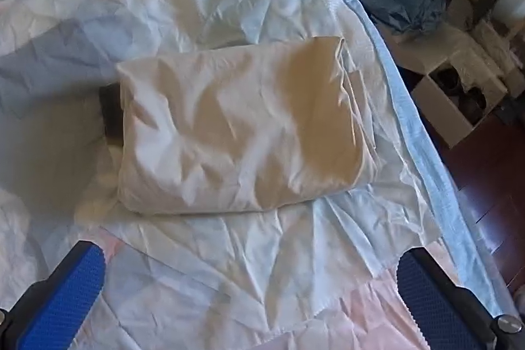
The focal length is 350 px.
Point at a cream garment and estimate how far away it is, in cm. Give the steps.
Pixel: (251, 127)
Opposite edges: (232, 47), (251, 210)
Size in the image = sqrt((251 - 232)**2 + (210 - 47)**2) = 164 px
Physical size ~ 17.5 cm
Distance from the camera = focal length * physical size / size in the image = 350 * 17.5 / 164 = 37.3 cm
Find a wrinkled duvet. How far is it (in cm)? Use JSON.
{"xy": [251, 348], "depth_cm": 30.8}
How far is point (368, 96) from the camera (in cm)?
42.6
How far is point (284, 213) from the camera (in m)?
0.370
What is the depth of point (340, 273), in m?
0.350
